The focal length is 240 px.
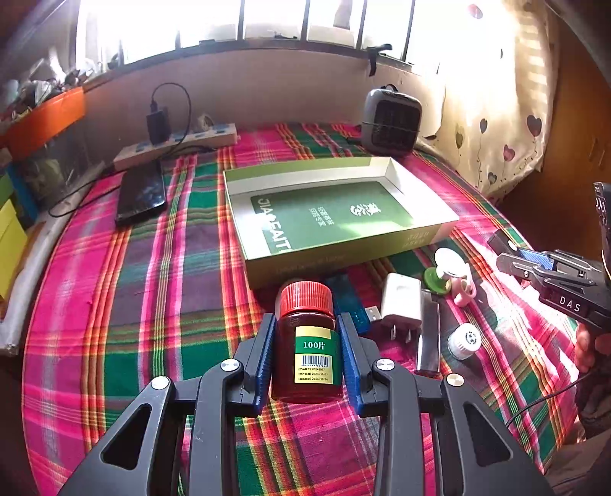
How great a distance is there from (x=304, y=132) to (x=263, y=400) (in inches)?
19.88

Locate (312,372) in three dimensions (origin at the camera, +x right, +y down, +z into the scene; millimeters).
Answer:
(3, 43, 83)

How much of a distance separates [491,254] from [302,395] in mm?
308

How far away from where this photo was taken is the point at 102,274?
0.578 feet

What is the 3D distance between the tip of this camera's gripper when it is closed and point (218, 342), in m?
0.07

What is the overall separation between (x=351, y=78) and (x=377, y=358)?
0.60 m

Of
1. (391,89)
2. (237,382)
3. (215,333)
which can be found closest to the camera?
(237,382)

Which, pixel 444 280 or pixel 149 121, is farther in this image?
pixel 149 121

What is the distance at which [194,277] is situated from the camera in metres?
0.19

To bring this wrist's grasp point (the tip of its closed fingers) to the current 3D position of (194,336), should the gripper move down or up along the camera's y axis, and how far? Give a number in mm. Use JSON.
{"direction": "down", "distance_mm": 22}

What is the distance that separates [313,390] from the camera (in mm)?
80

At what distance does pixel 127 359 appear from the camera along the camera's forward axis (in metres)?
0.13

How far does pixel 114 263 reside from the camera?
18.7 cm

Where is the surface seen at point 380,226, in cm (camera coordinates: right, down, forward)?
(8.5, -3.7, 25.2)

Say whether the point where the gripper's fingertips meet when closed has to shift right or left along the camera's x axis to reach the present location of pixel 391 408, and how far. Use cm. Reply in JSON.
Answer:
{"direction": "right", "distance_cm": 2.5}

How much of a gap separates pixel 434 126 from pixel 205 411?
73.9 cm

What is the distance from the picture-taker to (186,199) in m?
0.26

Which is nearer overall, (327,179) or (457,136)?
(327,179)

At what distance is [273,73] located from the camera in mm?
393

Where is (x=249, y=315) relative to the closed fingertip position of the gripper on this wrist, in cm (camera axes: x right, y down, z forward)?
(-4.1, 0.7, 4.0)

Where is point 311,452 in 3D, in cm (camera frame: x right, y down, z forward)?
(0.4, 11.8, 10.8)

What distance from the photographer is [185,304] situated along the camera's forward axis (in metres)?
0.17

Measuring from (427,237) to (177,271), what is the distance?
9.96 inches

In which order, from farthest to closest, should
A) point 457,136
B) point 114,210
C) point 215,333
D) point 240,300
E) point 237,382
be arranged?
1. point 457,136
2. point 114,210
3. point 240,300
4. point 215,333
5. point 237,382

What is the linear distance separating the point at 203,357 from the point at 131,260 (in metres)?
0.13

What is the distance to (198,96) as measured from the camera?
37.7 cm
